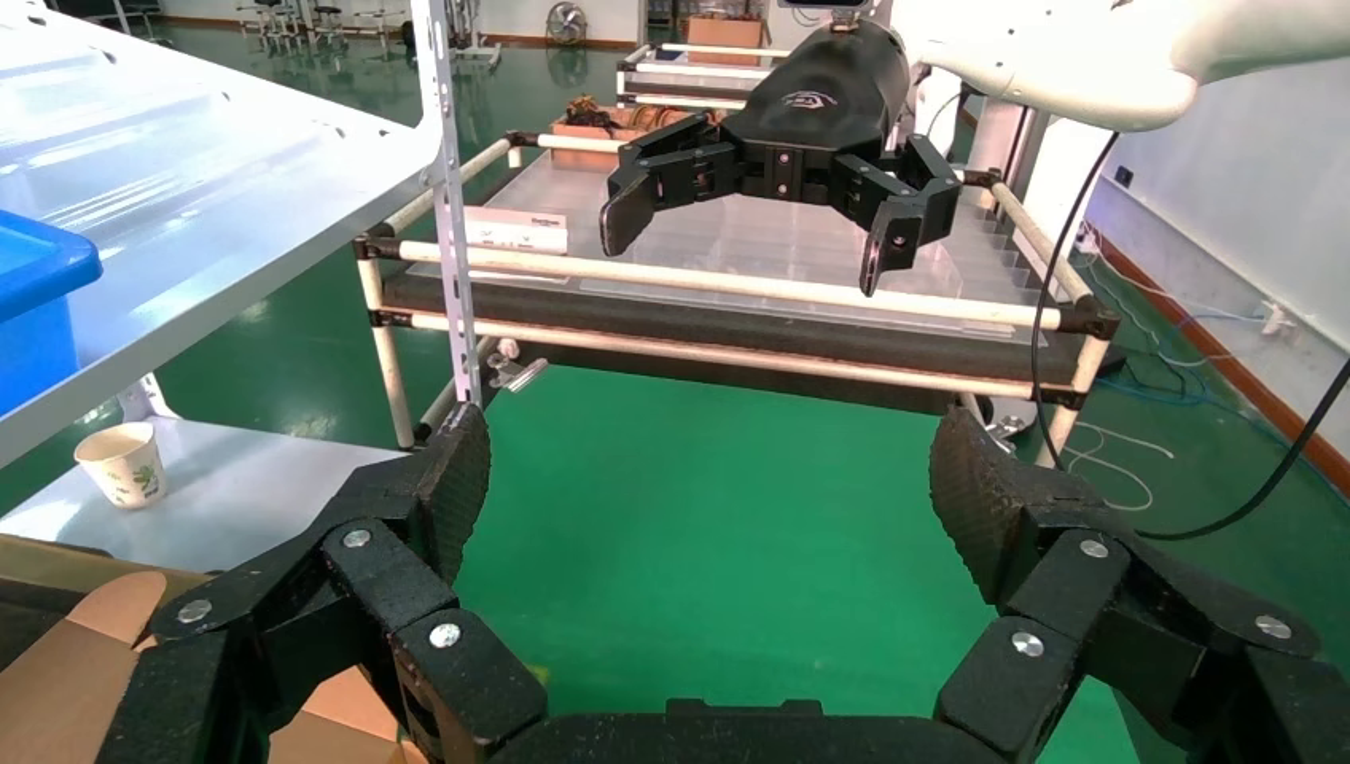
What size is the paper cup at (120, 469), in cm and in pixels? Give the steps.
True span ~ 9.4 cm
Endpoints: (110, 428), (130, 507)
Span in the image = sqrt((130 - 110)**2 + (507 - 428)**2) = 81 px
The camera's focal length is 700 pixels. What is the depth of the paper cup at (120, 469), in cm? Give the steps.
Distance from the camera = focal length * true span / span in the image = 700 * 9.4 / 81 = 81.2 cm
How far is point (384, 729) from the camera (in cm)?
40.6
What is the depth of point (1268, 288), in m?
2.266
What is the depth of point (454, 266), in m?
0.644
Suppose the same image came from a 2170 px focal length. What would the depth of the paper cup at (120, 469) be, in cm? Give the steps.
Distance from the camera = focal length * true span / span in the image = 2170 * 9.4 / 81 = 251.8 cm
